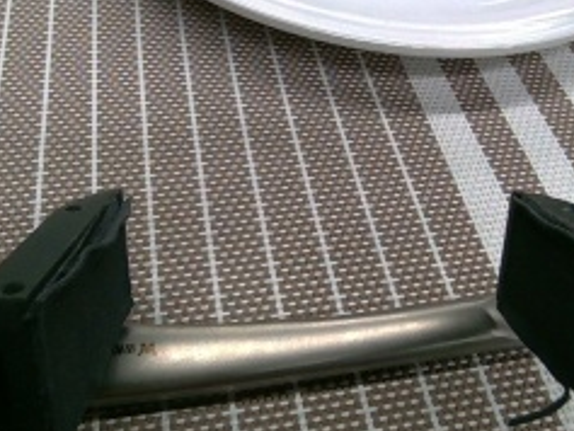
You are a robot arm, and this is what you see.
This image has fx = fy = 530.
Comparing the spot at 240,161 with the spot at 90,3, the object at greater depth is the spot at 90,3.
Between the spot at 512,71 and the spot at 39,330, the object deeper in the scene is the spot at 512,71.
Measured from the camera, the spot at 323,139 sits behind the spot at 117,284 by 2.1 inches.
In the real scene, the spot at 117,284 and the spot at 323,139 are separated by 2.9 inches, point to point.
